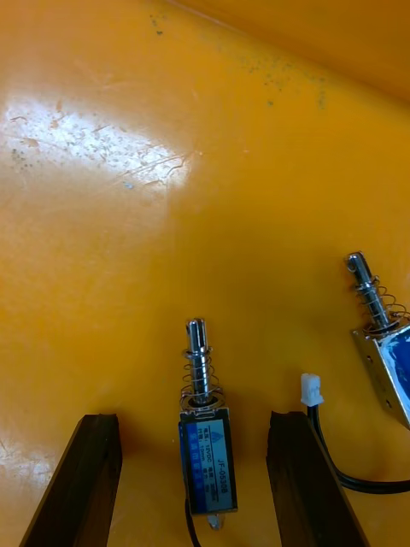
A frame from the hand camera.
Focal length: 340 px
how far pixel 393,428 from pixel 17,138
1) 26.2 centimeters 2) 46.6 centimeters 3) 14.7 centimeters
3
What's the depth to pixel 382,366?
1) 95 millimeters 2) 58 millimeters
1
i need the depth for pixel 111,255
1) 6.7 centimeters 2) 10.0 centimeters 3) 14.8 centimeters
2
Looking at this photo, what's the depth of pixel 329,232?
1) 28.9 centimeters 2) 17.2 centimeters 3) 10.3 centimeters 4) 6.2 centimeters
3
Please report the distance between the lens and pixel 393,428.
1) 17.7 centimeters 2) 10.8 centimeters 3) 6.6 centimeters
2
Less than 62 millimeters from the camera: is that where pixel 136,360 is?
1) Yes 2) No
2
